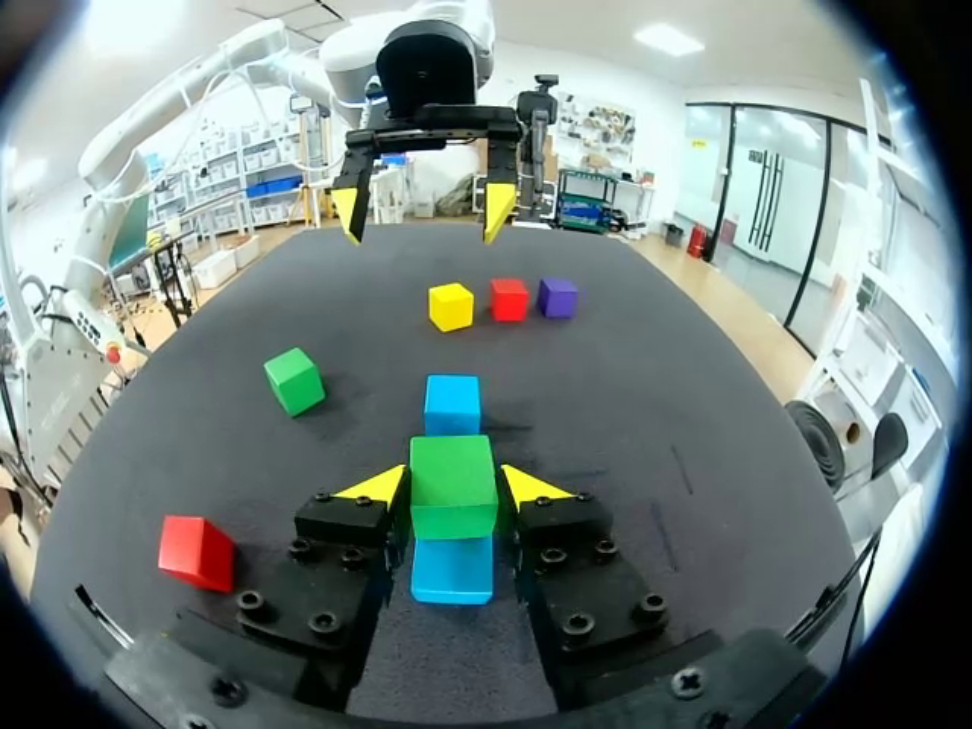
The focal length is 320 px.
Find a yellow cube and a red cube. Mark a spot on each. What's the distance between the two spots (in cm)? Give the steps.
Yellow cube: at (450, 302), depth ≈ 27.4 cm
Red cube: at (511, 296), depth ≈ 28.8 cm
Difference across the image ≈ 5.5 cm
Depth difference = 28.8 − 27.4 = 1.4 cm
Total distance = √(difference across the image² + depth difference²) = √(5.5² + 1.4²) = 5.7 cm
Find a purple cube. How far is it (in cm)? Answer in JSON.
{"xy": [558, 295], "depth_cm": 29.7}
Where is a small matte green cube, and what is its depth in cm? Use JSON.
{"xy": [292, 372], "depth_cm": 18.6}
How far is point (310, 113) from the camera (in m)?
2.92
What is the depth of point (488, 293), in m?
0.34
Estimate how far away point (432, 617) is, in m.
0.10
